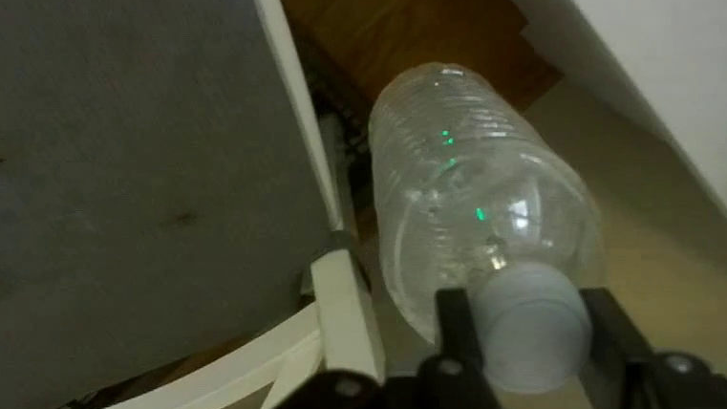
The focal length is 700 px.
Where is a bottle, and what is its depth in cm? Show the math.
Pixel: (487, 214)
Edge pixels: (379, 236), (599, 218)
Size in pixels = √((599 − 379)² + (236 − 218)²) = 221 px
Physical size ≈ 6.1 cm
Depth = focal length × physical size / size in pixels = 700 × 6.1 / 221 = 19.3 cm
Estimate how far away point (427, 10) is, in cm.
93.3
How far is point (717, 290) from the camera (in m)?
0.555
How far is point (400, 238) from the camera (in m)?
0.195
